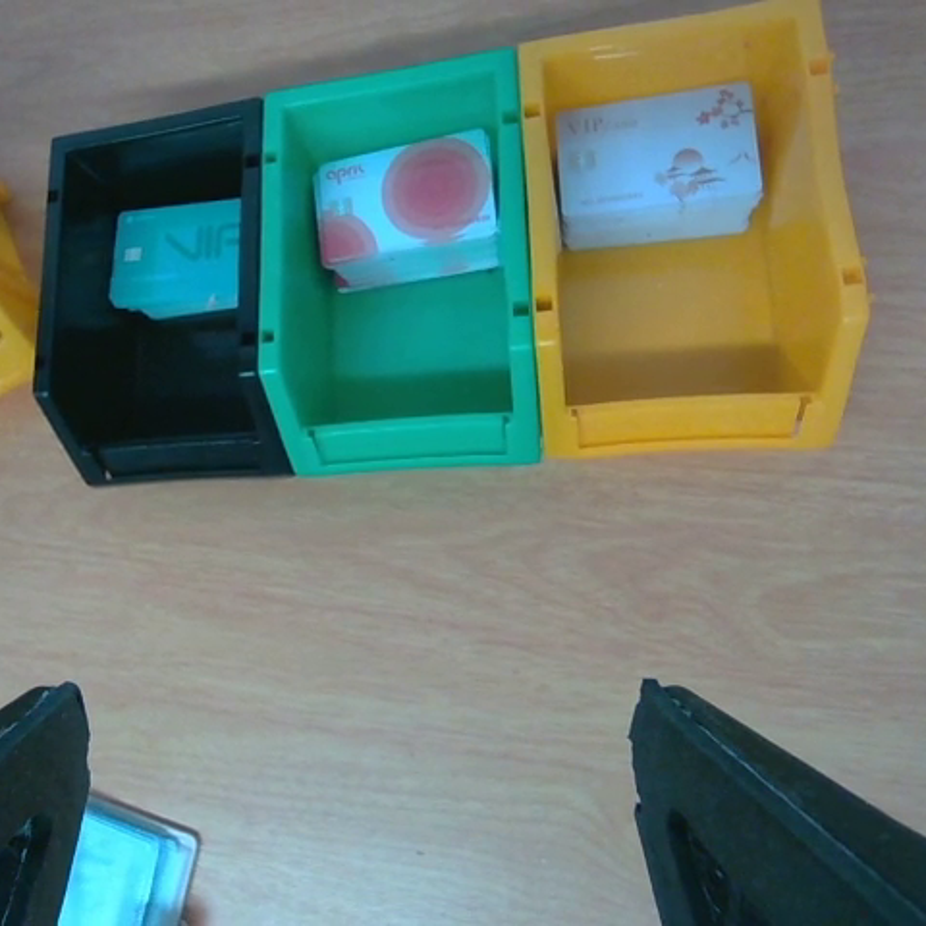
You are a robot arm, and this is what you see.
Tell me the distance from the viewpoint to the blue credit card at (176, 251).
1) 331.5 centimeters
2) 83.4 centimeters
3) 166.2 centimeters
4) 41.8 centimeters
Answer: 4)
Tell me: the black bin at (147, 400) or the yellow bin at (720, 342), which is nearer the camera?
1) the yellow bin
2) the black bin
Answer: 1)
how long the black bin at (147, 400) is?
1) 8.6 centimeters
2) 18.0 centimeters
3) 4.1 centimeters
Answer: 2)
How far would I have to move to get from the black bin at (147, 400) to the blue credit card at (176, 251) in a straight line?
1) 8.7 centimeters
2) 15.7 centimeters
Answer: 1)
